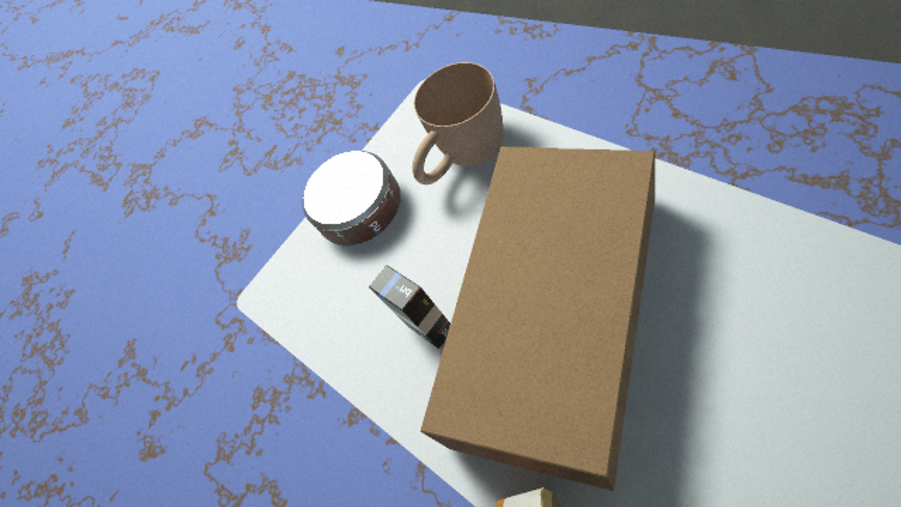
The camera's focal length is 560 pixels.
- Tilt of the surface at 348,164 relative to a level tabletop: 0°
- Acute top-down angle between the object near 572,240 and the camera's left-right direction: 74°
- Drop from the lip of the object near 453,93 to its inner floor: 6.0cm
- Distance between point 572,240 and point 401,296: 11.9cm
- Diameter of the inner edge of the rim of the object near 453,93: 6.8cm
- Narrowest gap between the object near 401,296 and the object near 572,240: 2.1cm
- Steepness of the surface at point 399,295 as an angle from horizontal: 1°
